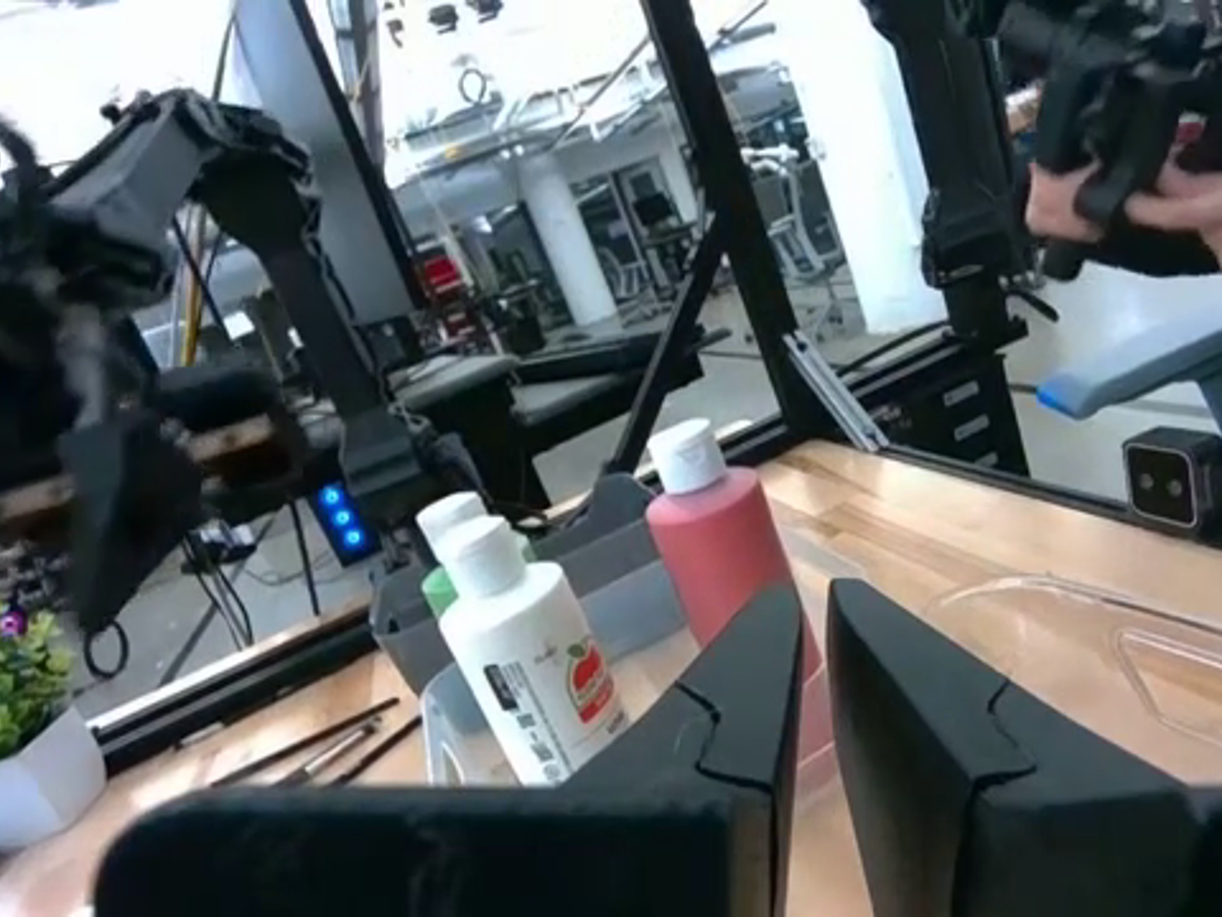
object width the white cap at pixel [479, 548] (centimetres) = 2.7
line length the white cap at pixel [479, 548] to the white bottle at pixel [518, 635] (centimetres) = 3.5
